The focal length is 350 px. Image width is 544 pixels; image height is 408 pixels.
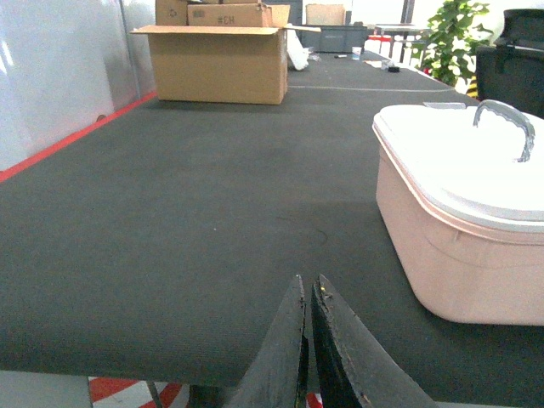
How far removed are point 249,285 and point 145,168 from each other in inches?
17.13

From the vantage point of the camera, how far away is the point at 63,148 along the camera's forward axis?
830 millimetres

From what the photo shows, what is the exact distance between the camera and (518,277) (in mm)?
309

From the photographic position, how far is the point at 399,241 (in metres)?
0.443

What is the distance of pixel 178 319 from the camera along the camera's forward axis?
385 millimetres

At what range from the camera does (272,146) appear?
2.812 ft

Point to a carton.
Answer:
[219,61]

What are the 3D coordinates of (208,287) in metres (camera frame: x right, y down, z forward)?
(-0.088, 0.092, 0.421)

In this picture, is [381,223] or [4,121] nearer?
[381,223]

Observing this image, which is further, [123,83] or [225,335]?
[123,83]

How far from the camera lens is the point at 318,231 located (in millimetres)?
525

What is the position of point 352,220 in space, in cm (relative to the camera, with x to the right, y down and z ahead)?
(11.5, 1.3, 55.2)

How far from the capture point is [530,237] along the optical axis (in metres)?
0.271

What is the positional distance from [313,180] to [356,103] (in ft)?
2.404

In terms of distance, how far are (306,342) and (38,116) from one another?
99.6cm

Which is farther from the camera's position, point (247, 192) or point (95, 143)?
point (95, 143)

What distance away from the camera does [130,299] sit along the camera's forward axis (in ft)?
1.331

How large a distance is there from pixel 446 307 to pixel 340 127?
0.748 m
